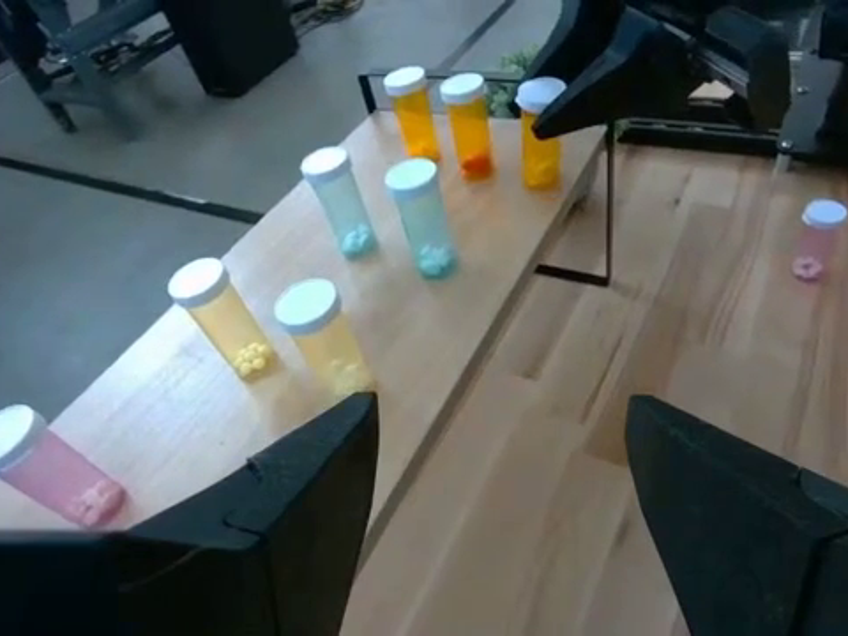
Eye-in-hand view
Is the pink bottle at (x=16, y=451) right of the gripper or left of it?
left
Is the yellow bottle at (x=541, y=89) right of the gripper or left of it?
right
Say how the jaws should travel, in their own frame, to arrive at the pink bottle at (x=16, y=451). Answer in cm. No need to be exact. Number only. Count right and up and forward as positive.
-18, -6, 9
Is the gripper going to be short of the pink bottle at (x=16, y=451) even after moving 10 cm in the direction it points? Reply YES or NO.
NO
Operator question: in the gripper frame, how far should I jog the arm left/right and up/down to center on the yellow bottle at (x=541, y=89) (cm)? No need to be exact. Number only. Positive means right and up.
3, 7
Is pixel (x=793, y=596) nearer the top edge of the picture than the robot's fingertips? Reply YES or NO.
NO
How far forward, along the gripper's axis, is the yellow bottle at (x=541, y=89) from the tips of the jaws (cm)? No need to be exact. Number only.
24
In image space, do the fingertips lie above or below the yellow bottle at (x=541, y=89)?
below
